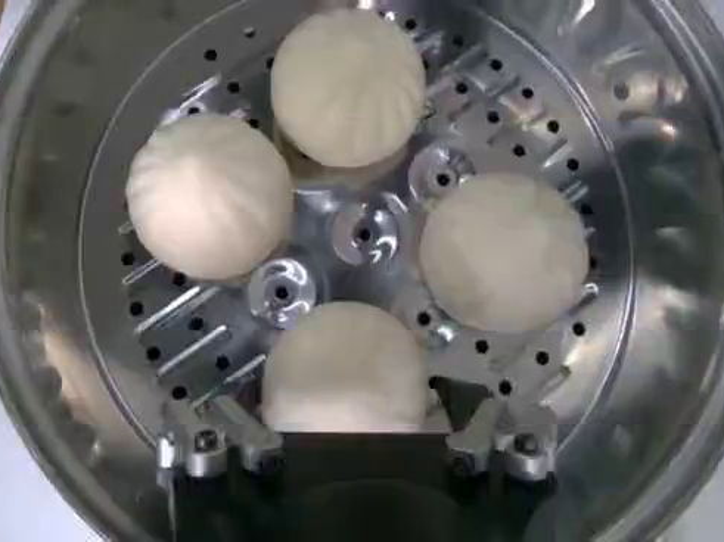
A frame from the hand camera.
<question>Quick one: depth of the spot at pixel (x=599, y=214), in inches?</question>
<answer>10.3</answer>
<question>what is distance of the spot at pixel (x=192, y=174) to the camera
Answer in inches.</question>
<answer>7.7</answer>
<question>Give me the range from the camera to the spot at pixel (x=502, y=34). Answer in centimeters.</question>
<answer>27.0</answer>
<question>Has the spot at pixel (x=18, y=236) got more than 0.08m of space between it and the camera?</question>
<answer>yes</answer>
